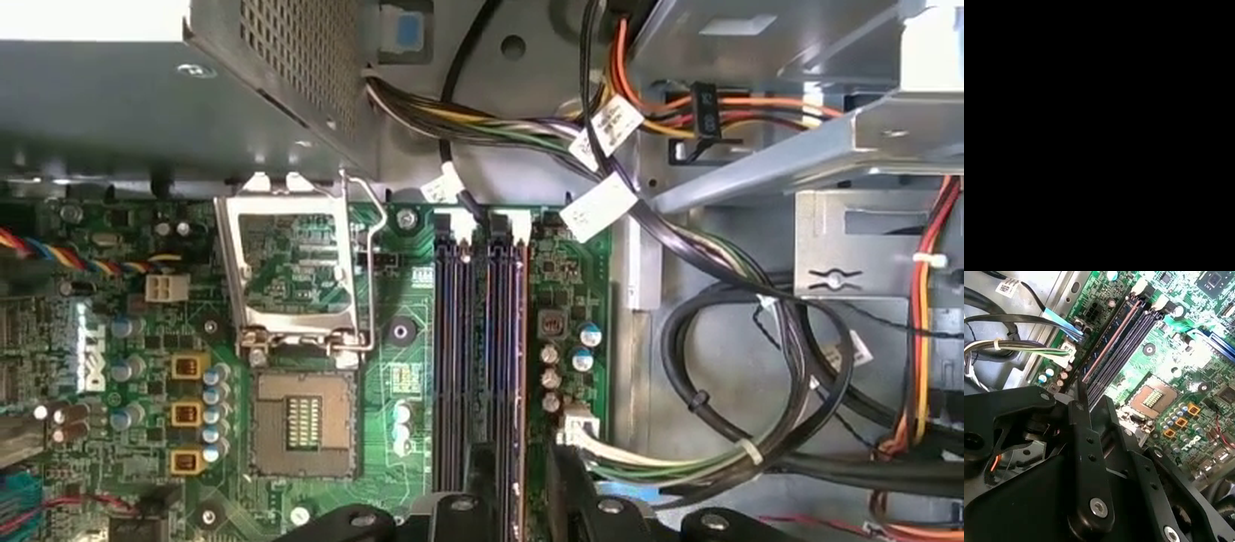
the point at (x=1048, y=286) distance from lens:
7.4 inches
the point at (x=1060, y=467) z distance from camera:
3.1 inches
range to the ram at (x=1113, y=341):
6.7 inches
the point at (x=1177, y=331) observed depth:
8.1 inches
